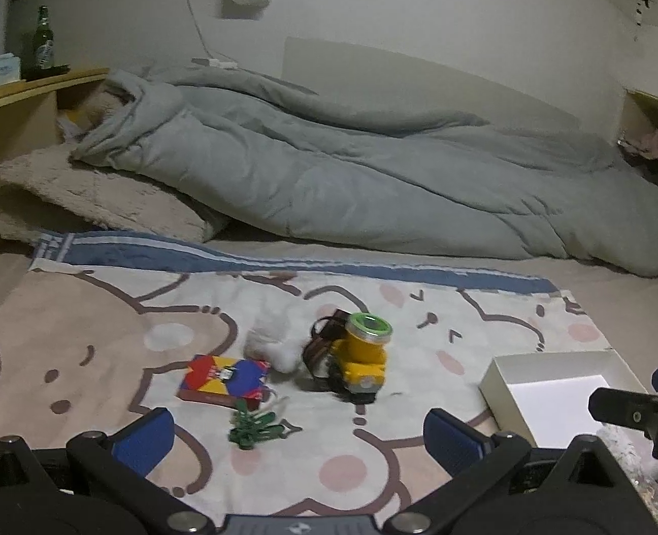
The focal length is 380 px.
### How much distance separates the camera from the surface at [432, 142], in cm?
Relative to the camera, the surface at [432, 142] sits at a depth of 96.5cm.

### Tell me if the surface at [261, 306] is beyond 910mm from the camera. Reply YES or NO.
NO

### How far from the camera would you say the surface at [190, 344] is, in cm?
The surface at [190, 344] sits 44.0cm from the camera.

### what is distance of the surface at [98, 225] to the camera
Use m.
The surface at [98, 225] has a depth from the camera of 0.538m.

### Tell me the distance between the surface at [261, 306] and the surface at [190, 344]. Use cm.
Between the surface at [261, 306] and the surface at [190, 344], the distance is 11.3cm.

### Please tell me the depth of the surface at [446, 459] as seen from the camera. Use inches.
The distance between the lens and the surface at [446, 459] is 4.3in.

